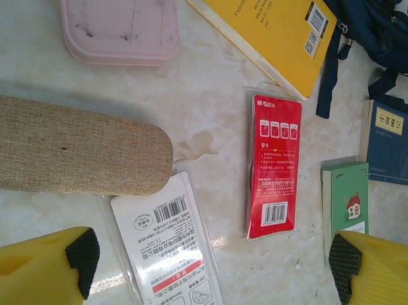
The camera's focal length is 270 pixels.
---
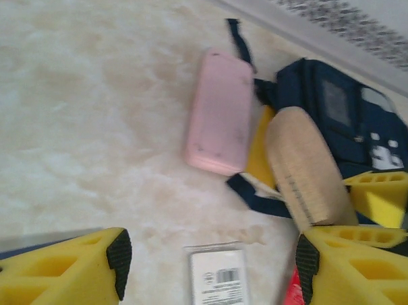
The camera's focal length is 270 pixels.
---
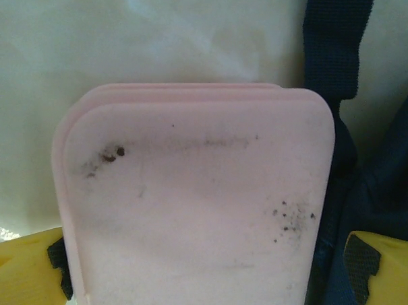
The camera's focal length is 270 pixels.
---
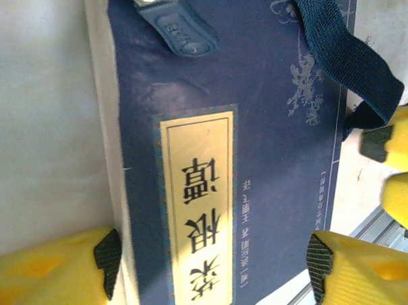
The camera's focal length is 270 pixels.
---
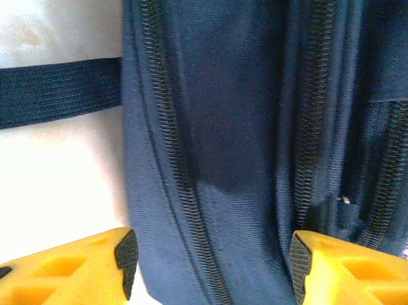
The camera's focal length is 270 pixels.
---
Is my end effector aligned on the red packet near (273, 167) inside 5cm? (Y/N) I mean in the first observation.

N

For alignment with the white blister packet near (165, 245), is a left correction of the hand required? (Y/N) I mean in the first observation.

Y

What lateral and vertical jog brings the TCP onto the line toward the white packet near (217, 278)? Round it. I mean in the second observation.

Right: 1cm; down: 22cm

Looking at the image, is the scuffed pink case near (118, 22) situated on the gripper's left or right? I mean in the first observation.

Left

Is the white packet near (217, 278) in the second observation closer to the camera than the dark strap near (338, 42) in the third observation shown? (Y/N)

N

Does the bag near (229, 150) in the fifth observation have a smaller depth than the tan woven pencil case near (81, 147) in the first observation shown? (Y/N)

Y

